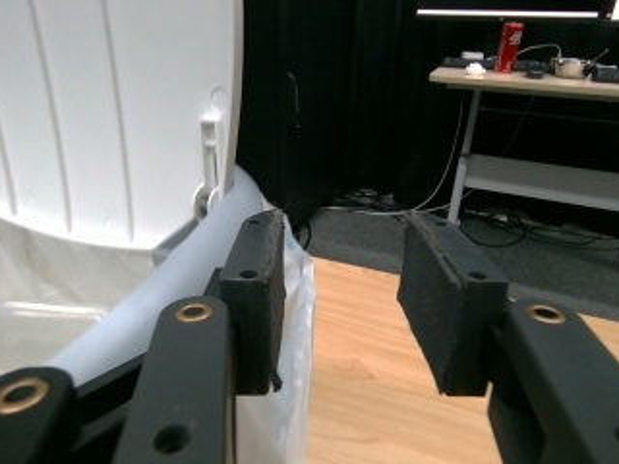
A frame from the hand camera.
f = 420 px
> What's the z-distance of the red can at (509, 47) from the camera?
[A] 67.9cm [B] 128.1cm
[B]
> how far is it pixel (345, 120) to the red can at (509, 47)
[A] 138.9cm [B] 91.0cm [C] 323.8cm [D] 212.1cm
[B]
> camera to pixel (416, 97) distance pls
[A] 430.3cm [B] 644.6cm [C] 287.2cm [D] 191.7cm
[D]
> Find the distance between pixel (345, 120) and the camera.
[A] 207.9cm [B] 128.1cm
[A]
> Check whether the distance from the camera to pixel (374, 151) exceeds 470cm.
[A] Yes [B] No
[B]
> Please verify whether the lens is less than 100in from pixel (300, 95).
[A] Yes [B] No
[A]
